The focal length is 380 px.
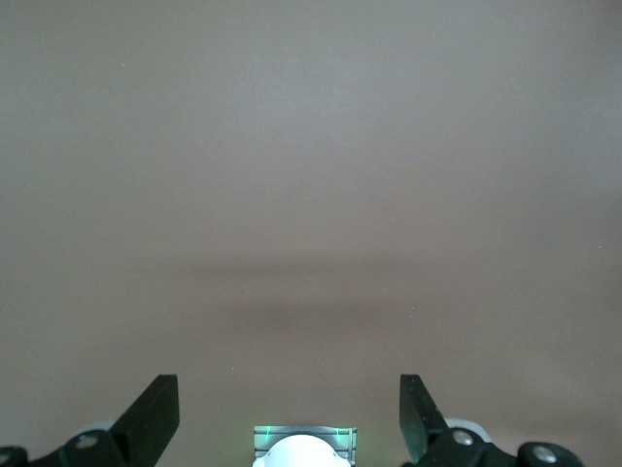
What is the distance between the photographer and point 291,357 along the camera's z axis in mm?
685

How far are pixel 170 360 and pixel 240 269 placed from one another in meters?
0.219

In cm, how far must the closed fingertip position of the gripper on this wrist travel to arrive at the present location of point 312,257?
48.5

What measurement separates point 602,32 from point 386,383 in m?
0.678

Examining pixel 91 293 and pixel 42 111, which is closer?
pixel 42 111

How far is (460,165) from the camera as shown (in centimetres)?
62.2

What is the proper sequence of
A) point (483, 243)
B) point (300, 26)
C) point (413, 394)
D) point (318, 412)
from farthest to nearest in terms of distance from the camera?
point (318, 412) → point (483, 243) → point (300, 26) → point (413, 394)

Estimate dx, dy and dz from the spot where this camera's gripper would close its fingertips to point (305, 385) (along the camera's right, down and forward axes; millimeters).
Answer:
(-5, 212, 533)

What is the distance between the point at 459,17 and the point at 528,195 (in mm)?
307

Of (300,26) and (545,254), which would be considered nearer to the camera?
(300,26)

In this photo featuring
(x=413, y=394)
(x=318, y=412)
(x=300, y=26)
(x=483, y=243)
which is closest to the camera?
(x=413, y=394)

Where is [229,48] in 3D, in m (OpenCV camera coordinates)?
(-0.131, -0.294, 0.581)

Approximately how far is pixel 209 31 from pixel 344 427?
72.7 centimetres

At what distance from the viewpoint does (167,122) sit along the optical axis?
601 mm

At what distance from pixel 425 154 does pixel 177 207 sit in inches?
16.54

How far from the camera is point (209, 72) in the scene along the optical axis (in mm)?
587

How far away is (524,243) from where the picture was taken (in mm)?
649

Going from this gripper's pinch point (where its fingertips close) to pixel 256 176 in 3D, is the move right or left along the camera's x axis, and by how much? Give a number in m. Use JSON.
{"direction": "left", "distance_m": 0.085}

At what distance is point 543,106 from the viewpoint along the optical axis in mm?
604

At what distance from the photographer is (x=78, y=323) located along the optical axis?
2.188 feet

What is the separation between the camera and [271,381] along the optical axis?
2.278 feet

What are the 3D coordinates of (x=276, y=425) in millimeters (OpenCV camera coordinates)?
(-71, 357, 713)

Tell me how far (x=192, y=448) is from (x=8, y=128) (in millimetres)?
646

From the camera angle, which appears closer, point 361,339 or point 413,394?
point 413,394

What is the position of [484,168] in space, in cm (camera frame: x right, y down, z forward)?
(28.3, -11.5, 62.3)

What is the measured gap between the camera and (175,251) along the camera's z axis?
2.111ft

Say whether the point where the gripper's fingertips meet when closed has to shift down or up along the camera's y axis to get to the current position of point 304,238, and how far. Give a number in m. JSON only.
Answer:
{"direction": "up", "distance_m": 0.060}
